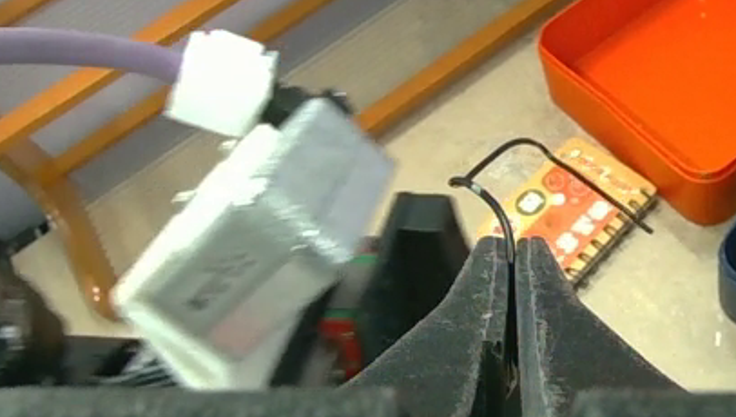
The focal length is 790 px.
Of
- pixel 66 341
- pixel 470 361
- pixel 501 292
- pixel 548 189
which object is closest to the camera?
pixel 470 361

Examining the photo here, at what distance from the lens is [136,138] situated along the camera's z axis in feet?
2.360

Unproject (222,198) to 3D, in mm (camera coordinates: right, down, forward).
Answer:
(-26, -2, 152)

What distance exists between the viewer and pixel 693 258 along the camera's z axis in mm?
481

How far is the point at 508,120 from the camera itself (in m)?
0.597

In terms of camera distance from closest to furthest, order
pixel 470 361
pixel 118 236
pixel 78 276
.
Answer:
pixel 470 361, pixel 78 276, pixel 118 236

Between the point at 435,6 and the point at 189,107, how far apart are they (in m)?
0.538

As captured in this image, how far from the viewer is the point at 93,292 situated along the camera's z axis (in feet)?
1.997

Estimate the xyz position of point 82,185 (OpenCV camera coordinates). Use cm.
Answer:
(-23.3, -2.0, 71.3)

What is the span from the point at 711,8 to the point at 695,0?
0.016 meters

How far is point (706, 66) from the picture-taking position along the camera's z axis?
553mm

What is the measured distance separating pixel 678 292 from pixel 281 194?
389 mm

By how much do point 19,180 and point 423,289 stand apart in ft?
1.632

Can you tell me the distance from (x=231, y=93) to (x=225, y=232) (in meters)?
0.041

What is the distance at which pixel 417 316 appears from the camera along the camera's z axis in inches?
9.33

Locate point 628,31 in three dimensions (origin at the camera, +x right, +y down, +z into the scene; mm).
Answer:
(206, -141, 596)

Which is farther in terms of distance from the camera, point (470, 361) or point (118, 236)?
point (118, 236)

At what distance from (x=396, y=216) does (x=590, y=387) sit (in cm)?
15.8

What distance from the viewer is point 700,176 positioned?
450 millimetres

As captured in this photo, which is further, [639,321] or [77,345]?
[639,321]

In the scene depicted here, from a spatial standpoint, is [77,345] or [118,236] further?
[118,236]

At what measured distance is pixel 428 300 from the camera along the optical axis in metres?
0.238

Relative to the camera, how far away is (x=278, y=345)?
18.0cm
